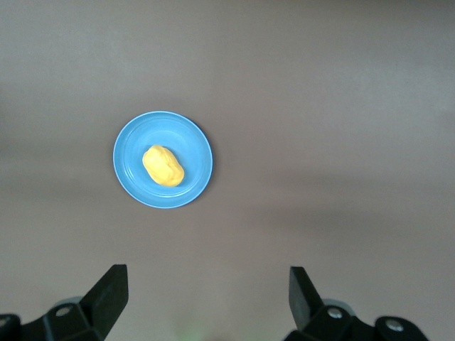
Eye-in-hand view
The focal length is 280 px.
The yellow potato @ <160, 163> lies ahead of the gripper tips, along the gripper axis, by 36 centimeters.
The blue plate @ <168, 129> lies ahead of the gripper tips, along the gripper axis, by 40 centimeters.
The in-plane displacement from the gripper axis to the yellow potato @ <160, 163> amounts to 12 centimeters to the left and 3 centimeters up.
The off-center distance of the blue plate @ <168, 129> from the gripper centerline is 11 centimeters to the left.
